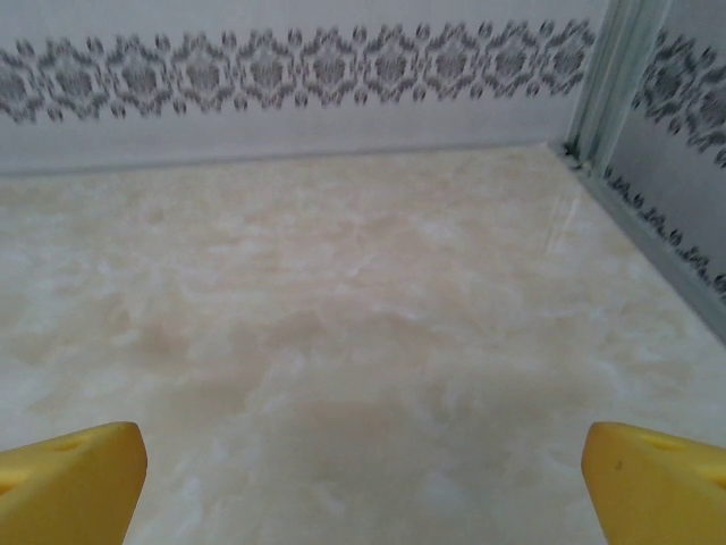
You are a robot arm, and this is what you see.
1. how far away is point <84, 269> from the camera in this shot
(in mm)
321
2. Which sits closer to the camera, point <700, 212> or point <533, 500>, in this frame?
point <533, 500>
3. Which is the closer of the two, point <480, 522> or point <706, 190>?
point <480, 522>
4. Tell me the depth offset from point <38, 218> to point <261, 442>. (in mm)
-148
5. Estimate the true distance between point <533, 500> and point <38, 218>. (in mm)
417
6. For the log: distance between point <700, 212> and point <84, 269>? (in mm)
486
